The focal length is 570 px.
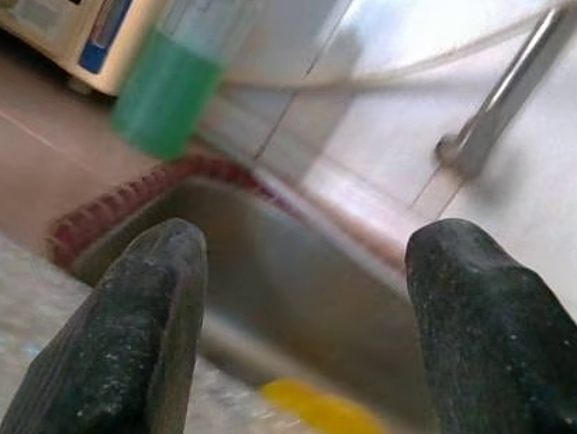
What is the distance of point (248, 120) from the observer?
585 millimetres

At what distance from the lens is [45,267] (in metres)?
0.193

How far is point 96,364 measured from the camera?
59 millimetres

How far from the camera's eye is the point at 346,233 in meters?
0.531

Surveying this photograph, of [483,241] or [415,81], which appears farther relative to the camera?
[415,81]

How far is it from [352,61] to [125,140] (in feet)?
0.845

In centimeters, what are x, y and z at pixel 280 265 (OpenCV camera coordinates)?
(-0.8, 4.5, 52.3)

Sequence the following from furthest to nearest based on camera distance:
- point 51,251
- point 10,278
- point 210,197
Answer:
point 210,197 > point 51,251 > point 10,278

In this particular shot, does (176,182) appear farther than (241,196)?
No

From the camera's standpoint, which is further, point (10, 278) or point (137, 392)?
point (10, 278)

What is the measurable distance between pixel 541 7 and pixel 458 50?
0.264ft

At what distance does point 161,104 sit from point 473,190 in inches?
13.27

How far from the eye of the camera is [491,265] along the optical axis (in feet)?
0.262

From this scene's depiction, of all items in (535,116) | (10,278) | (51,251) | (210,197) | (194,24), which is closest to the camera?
(10,278)

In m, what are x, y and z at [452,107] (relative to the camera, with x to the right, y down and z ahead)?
(0.161, -0.108, 0.562)

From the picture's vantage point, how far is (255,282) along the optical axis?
527 mm

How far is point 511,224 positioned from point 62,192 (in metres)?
0.457

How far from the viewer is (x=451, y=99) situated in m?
0.560

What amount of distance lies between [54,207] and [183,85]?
0.528ft

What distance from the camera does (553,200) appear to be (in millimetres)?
577

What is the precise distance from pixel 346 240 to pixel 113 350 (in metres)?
0.465

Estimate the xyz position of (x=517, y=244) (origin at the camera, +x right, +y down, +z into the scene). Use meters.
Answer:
(0.235, 0.028, 0.593)

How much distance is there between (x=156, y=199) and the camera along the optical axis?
39.1 centimetres
